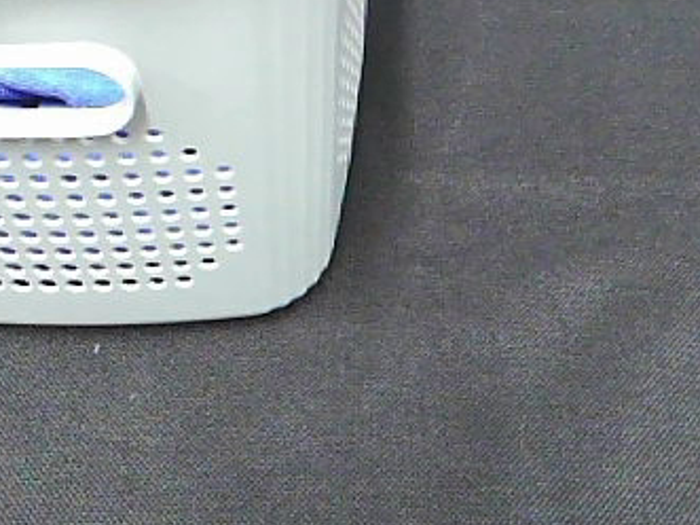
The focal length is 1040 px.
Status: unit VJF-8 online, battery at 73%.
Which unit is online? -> The unit online is VJF-8.
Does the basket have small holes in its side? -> Yes, its side has rows of small holes.
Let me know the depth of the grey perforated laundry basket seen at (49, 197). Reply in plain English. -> The grey perforated laundry basket seen at (49, 197) is at a depth of 35 centimeters.
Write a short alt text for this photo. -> The corner of a pale plastic basket with blue fabric inside, resting on dark grey cloth.
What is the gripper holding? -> Nothing visible; no gripper in view.
